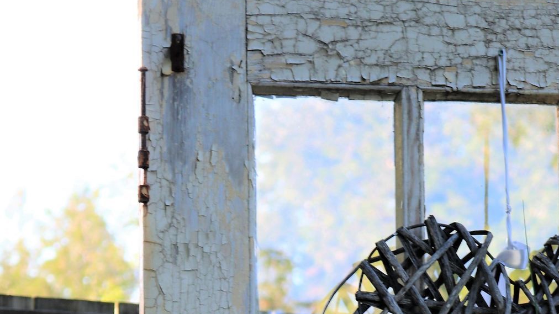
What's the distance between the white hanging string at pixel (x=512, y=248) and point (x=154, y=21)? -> Measured in 3D, the distance from the white hanging string at pixel (x=512, y=248) to point (x=154, y=21) is 0.44 meters.
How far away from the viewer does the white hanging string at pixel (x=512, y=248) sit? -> The white hanging string at pixel (x=512, y=248) sits 1.43 meters from the camera.
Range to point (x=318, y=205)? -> From the look of it, point (x=318, y=205) is 1.48 meters from the camera.
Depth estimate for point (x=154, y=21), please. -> From the lens, point (x=154, y=21) is about 1.45 meters away.
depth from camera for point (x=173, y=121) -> From where the picture was taken, point (x=173, y=121) is about 1.44 meters away.
